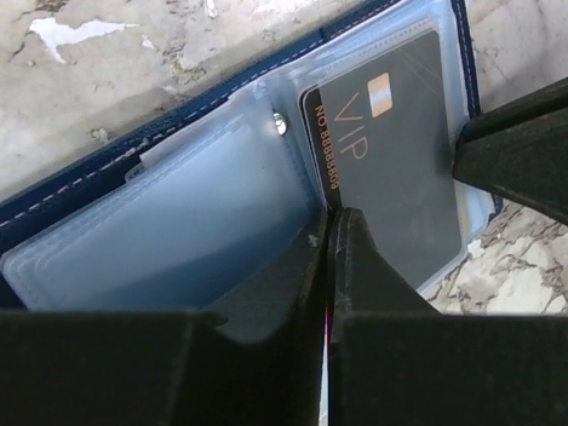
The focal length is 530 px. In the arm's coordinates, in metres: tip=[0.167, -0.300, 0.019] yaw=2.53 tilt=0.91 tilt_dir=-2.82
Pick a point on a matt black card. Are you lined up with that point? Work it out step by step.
Matt black card: pixel (391, 160)
Going straight down, the gripper lands at: (310, 210)
Gap right in the picture ≈ 0.023 m
Gap up in the picture ≈ 0.014 m
Picture right, in the arm's axes = (cos(yaw), sin(yaw)) = (cos(2.53), sin(2.53)) = (-0.819, 0.574)
Picture up, in the arm's axes = (-sin(yaw), cos(yaw)) = (-0.574, -0.819)
Move = gap right * picture right + gap up * picture up = 0.023 * (-0.819, 0.574) + 0.014 * (-0.574, -0.819) = (-0.027, 0.002) m
Target = tip + move = (0.167, -0.300) + (-0.027, 0.002) = (0.140, -0.298) m
Distance to move = sqrt((-0.027)^2 + 0.002^2) = 0.027 m
Lined up (within 0.02 m)? 0.027 >= 0.02, so no
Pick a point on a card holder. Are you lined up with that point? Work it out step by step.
Card holder: pixel (191, 208)
Going straight down, the gripper lands at: (310, 210)
Gap right in the picture ≈ -0.039 m
Gap up in the picture ≈ 0.009 m
Picture right, in the arm's axes = (cos(yaw), sin(yaw)) = (cos(2.53), sin(2.53)) = (-0.819, 0.574)
Picture up, in the arm's axes = (-sin(yaw), cos(yaw)) = (-0.574, -0.819)
Move = gap right * picture right + gap up * picture up = -0.039 * (-0.819, 0.574) + 0.009 * (-0.574, -0.819) = (0.027, -0.030) m
Target = tip + move = (0.167, -0.300) + (0.027, -0.030) = (0.194, -0.330) m
Distance to move = sqrt(0.027^2 + (-0.030)^2) = 0.040 m
Lined up (within 0.02 m)? 0.040 >= 0.02, so no
